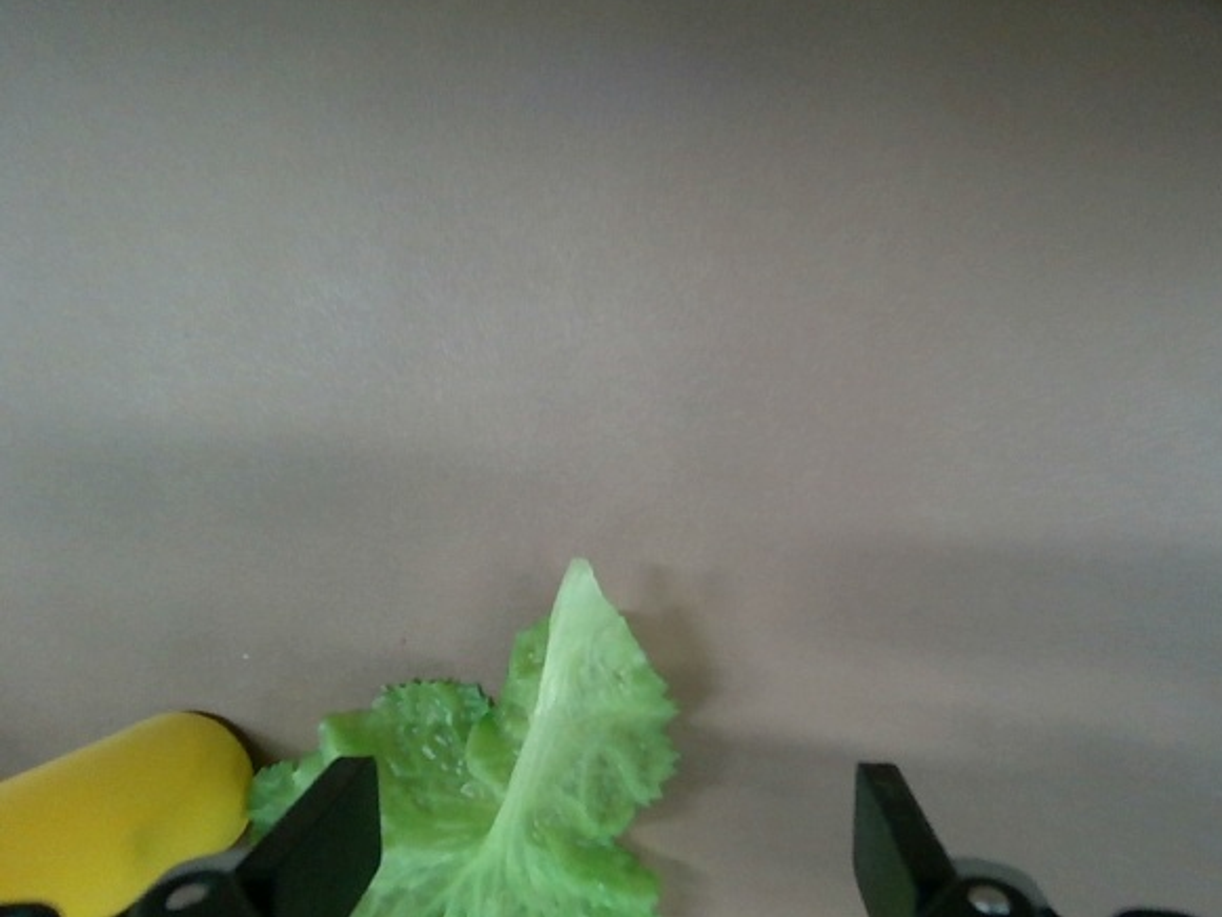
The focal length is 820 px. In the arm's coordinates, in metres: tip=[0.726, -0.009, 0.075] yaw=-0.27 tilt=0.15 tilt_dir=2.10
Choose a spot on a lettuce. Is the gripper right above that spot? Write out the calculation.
Lettuce: at (507, 882)
Spot straight below the gripper: (655, 710)
Gap right in the picture ≈ -0.044 m
Gap up in the picture ≈ -0.052 m
Picture right, in the arm's axes = (cos(yaw), sin(yaw)) = (cos(-0.27), sin(-0.27)) = (0.964, -0.267)
Picture up, in the arm's axes = (-sin(yaw), cos(yaw)) = (0.267, 0.964)
Move = gap right × picture right + gap up × picture up = -0.044 × (0.964, -0.267) + (-0.052) × (0.267, 0.964) = (-0.056, -0.038) m
Goal = tip + move = (0.726, -0.009) + (-0.056, -0.038) = (0.670, -0.047) m
Length of the move = √((-0.056)² + (-0.038)²) = 0.068 m
Lined up (within 0.02 m)? 0.068 ≥ 0.02, so no
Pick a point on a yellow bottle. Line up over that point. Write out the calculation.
Yellow bottle: at (99, 819)
Spot straight below the gripper: (655, 710)
Gap right in the picture ≈ -0.133 m
Gap up in the picture ≈ -0.020 m
Picture right, in the arm's axes = (cos(yaw), sin(yaw)) = (cos(-0.27), sin(-0.27)) = (0.964, -0.267)
Picture up, in the arm's axes = (-sin(yaw), cos(yaw)) = (0.267, 0.964)
Move = gap right × picture right + gap up × picture up = -0.133 × (0.964, -0.267) + (-0.020) × (0.267, 0.964) = (-0.134, 0.016) m
Goal = tip + move = (0.726, -0.009) + (-0.134, 0.016) = (0.592, 0.007) m
Length of the move = √((-0.134)² + 0.016²) = 0.135 m
Already lined up (within 0.02 m)? 0.135 ≥ 0.02, so no
